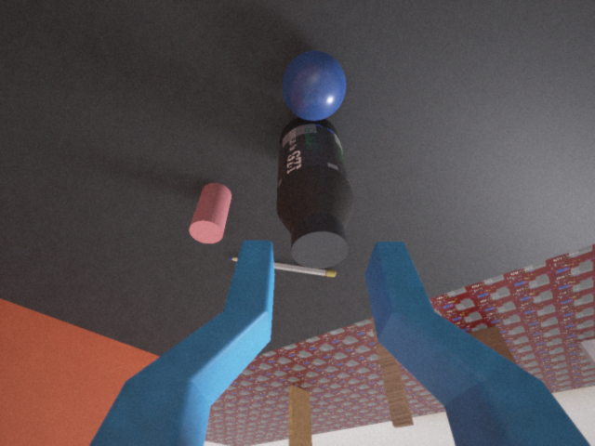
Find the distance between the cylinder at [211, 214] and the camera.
About 0.231m

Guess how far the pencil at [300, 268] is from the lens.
About 0.338m

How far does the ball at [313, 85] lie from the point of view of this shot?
About 0.167m

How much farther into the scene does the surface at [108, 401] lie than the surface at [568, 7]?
About 0.306m

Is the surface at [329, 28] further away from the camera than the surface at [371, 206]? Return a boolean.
False

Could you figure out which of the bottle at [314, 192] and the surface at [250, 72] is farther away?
The surface at [250, 72]

